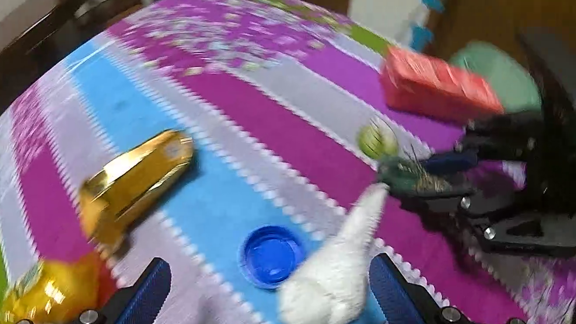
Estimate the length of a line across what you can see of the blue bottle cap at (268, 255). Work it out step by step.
Physical size ~ 4.0 cm
Edge pixels: (248, 279), (290, 231)
Apparent size = sqrt((290 - 248)**2 + (279 - 231)**2) = 64 px
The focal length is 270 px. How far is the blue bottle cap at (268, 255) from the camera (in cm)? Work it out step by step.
Depth = focal length * physical size / apparent size = 270 * 4.0 / 64 = 16.9 cm
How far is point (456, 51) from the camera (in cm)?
111.2
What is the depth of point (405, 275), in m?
0.16
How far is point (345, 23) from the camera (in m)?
0.31
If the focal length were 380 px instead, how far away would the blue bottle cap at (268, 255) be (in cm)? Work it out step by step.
Depth = focal length * physical size / apparent size = 380 * 4.0 / 64 = 23.8 cm
